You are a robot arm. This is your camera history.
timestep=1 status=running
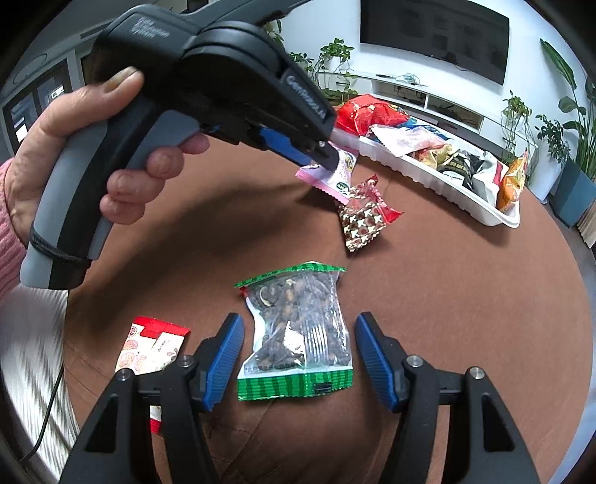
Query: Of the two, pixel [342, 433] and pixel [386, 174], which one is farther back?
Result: Pixel [386, 174]
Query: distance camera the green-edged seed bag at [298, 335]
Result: 10.5 centimetres
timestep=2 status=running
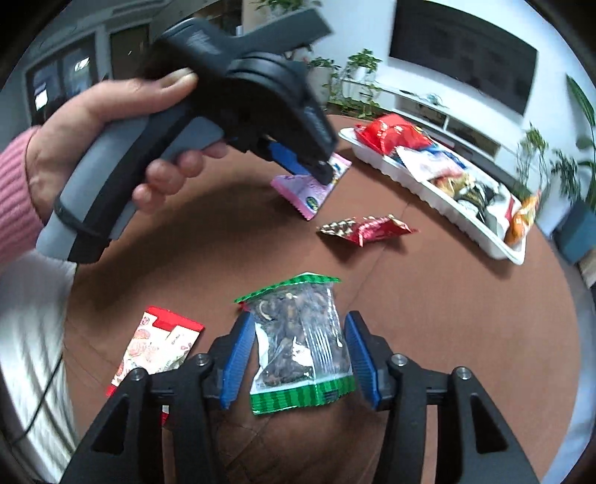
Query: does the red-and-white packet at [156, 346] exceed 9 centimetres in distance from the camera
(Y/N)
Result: Y
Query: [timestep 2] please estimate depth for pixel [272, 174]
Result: 25.5 centimetres
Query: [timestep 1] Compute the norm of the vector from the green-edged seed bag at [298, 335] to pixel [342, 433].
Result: 6.1 centimetres
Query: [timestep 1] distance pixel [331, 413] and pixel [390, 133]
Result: 27.0 centimetres
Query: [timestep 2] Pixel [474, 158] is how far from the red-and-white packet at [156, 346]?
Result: 244.5 centimetres
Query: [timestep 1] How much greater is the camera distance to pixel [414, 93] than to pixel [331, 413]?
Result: 142.1 centimetres
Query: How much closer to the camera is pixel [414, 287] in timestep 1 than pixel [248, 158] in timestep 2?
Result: 13.3 centimetres
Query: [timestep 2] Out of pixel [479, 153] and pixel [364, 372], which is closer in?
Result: Pixel [364, 372]
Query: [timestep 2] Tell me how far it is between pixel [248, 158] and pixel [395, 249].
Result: 21.9 centimetres
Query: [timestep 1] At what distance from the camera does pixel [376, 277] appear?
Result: 15.4 centimetres
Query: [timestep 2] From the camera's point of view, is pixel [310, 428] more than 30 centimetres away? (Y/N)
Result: N
